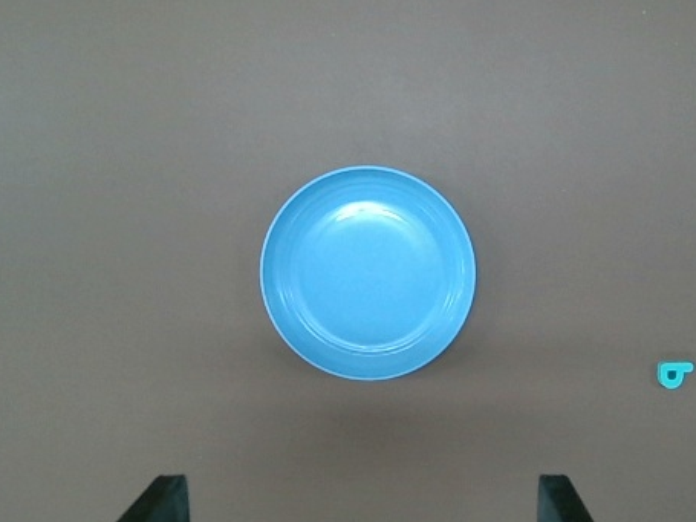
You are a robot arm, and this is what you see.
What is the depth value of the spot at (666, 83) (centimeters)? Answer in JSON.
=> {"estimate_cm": 51.7}
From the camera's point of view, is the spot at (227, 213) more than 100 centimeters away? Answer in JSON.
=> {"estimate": false}
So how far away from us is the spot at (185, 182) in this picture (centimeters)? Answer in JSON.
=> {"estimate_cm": 57.8}
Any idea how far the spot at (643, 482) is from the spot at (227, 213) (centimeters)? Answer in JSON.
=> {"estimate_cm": 48.2}
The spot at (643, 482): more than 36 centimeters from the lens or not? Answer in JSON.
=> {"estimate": true}
